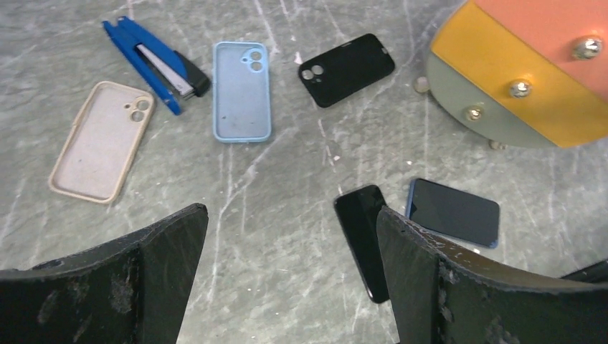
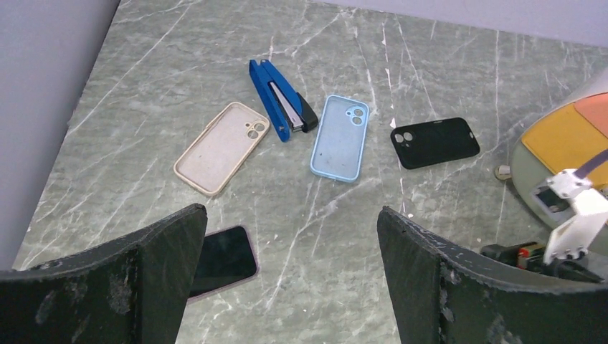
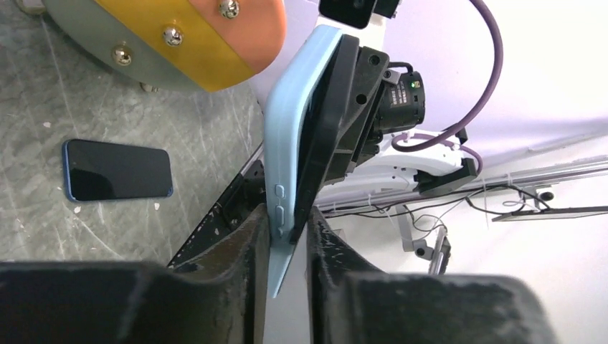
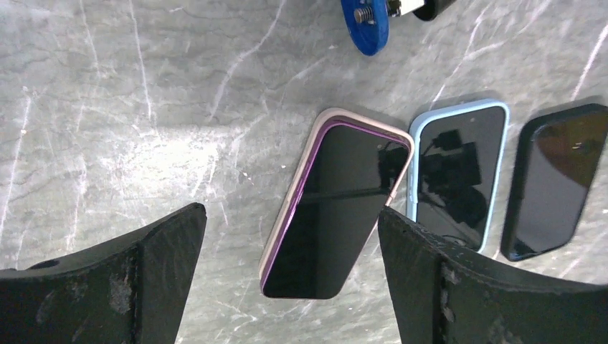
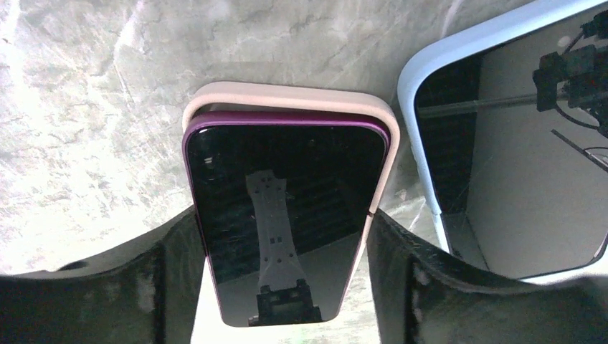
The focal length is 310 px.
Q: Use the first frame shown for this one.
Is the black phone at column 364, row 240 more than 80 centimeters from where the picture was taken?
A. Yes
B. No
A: B.
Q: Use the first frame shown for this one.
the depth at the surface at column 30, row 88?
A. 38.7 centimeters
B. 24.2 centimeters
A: A.
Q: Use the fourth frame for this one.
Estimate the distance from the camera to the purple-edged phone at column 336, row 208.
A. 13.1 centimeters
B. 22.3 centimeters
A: B.
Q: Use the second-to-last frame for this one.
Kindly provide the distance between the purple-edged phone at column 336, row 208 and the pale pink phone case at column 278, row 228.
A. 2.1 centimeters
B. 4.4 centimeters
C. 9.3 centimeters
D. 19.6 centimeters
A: B.
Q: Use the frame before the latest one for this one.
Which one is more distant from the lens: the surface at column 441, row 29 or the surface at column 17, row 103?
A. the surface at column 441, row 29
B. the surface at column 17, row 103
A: A.
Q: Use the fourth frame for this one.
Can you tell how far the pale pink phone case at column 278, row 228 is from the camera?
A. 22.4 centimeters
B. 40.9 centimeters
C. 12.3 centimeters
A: A.
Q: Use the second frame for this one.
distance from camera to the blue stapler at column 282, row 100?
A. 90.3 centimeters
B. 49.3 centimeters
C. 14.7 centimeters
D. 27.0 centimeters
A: B.
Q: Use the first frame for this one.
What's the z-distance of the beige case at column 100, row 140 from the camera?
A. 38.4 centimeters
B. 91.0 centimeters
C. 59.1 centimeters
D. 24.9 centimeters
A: A.
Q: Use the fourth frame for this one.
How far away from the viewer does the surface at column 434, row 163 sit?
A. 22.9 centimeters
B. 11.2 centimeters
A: A.
